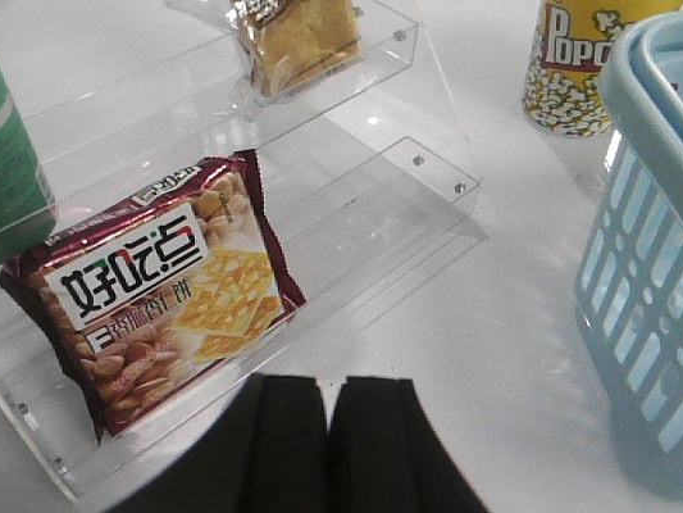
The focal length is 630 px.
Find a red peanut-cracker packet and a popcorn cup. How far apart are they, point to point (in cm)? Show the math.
Red peanut-cracker packet: pixel (167, 285), depth ~ 33.6 cm
Popcorn cup: pixel (577, 31), depth ~ 48.9 cm
Difference across the image ~ 33.8 cm
Depth difference = 48.9 - 33.6 = 15.3 cm
Total distance = sqrt(difference across the image**2 + depth difference**2) = sqrt(33.8**2 + 15.3**2) = 37.1 cm
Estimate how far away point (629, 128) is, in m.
0.29
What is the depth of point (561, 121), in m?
0.55
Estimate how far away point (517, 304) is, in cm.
44.2
